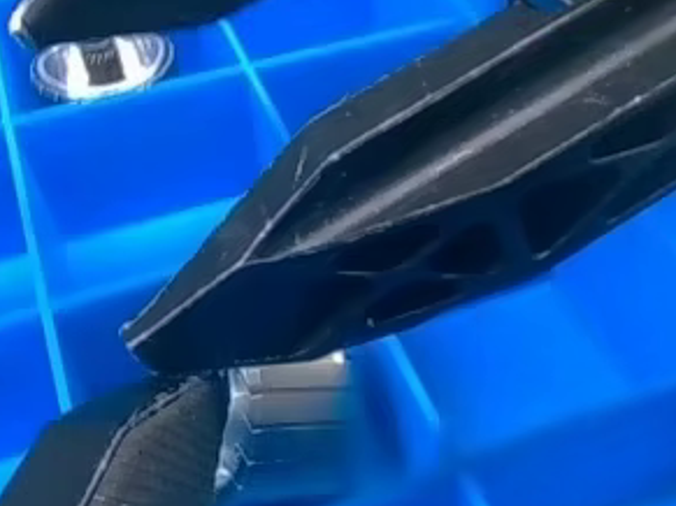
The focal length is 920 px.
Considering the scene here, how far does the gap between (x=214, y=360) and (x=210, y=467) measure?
0.038 feet

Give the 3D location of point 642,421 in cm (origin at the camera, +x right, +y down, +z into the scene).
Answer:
(5.1, 2.8, 14.7)

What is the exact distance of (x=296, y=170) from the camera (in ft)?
0.312

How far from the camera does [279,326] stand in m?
0.099

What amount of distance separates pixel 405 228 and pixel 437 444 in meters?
0.060

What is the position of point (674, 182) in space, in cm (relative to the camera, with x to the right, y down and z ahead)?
(3.9, -0.8, 10.2)

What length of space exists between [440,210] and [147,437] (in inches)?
1.38

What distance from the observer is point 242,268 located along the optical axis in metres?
0.092

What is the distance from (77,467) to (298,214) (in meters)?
0.032

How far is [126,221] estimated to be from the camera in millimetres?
222

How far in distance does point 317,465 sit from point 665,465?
63mm

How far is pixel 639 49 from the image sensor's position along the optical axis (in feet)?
0.313

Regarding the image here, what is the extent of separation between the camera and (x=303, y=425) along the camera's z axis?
0.155m

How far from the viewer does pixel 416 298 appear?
10.0 cm

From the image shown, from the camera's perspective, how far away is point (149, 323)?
0.096m

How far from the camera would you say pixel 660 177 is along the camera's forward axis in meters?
0.101

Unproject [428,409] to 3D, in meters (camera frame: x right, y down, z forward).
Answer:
(0.015, 0.025, 0.146)
